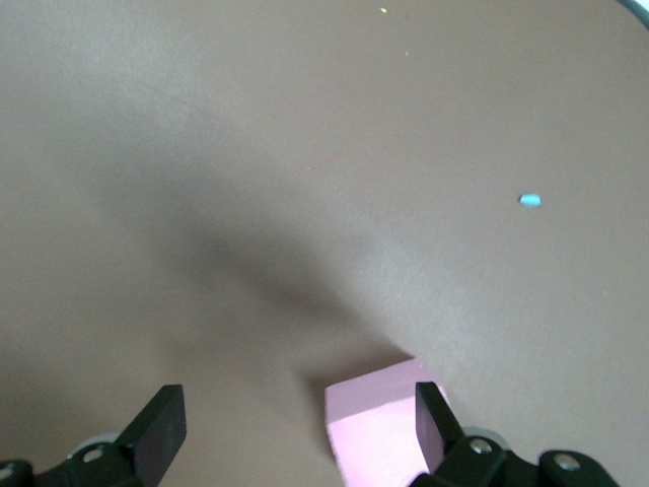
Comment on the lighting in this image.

Uneven, with soft shadows and bright patches

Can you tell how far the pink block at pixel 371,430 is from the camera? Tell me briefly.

The pink block at pixel 371,430 sits about 19.5 centimetres away.

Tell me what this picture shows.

A pale pink block sits by the right-hand black gripper finger on a plain greyish-beige surface, with a small light-blue object farther away.

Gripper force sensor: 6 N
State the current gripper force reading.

The gripper force sensor reads 6 N.

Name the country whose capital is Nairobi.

Kenya

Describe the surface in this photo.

It is a smooth, plain, greyish-beige surface.

